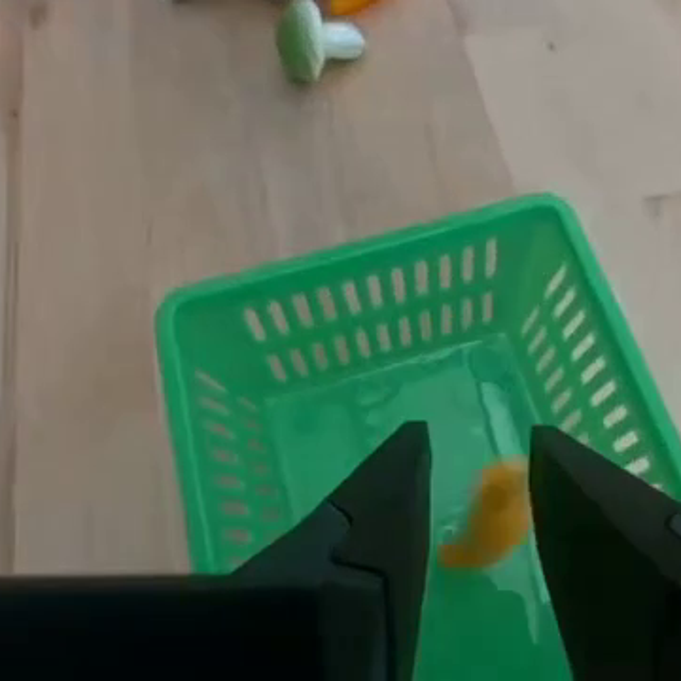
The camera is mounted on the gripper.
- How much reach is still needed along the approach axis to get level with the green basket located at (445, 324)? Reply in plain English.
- About 3.6 inches, forward only.
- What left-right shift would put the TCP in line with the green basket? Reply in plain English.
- Best guess: 0.2 inches to the left.
